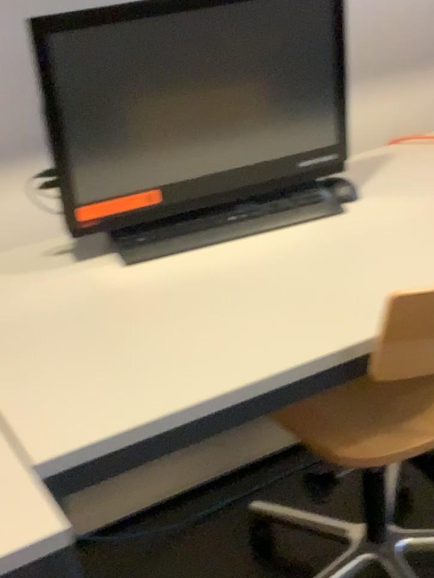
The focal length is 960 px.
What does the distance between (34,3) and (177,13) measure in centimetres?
39

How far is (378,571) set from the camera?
1.95 meters

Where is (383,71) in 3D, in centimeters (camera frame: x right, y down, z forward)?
(41, -54, 237)

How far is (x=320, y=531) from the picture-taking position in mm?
2053

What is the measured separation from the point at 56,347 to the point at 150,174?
437 millimetres

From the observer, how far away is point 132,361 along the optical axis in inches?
55.3

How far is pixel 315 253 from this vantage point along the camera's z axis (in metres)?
1.69

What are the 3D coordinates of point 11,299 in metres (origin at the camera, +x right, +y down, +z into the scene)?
(-0.35, 0.02, 1.64)

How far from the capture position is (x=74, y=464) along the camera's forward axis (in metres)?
1.24

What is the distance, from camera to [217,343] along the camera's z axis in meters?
1.43

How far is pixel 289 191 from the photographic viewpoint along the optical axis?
1.89 m

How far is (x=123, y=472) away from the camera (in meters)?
2.26

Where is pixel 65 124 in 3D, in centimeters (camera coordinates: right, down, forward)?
(-26, -29, 168)

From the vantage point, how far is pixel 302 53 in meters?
1.78
